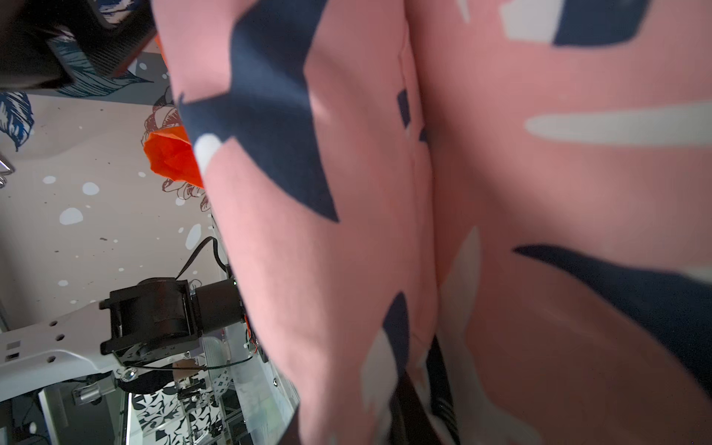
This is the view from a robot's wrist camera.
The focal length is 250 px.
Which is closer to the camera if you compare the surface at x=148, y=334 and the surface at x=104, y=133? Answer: surface at x=148, y=334
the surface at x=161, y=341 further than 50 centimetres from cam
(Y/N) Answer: N
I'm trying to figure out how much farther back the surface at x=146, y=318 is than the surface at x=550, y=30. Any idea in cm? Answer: 24.4
